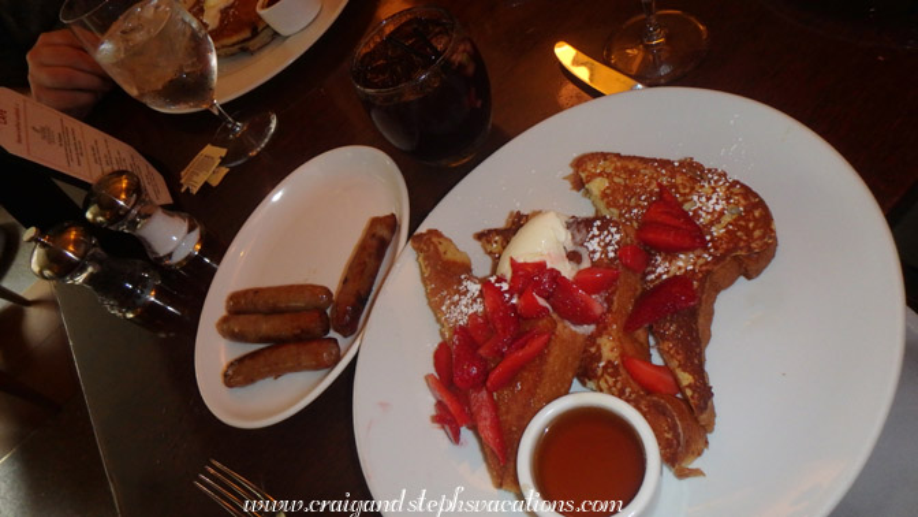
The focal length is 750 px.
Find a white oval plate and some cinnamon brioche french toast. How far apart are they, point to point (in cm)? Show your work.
White oval plate: at (298, 256), depth ≈ 51.8 cm
Cinnamon brioche french toast: at (594, 304), depth ≈ 38.1 cm
Gap in the image plane ≈ 18.1 cm
Depth gap = 51.8 - 38.1 = 13.7 cm
Total distance = √(gap in the image plane² + depth gap²) = √(18.1² + 13.7²) = 22.7 cm
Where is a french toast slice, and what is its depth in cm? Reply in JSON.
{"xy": [702, 266], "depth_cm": 37.9}
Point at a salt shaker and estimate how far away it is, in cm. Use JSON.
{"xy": [109, 278], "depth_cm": 54.3}
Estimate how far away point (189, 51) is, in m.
0.553
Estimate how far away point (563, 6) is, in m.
0.536
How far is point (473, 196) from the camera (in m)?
0.453
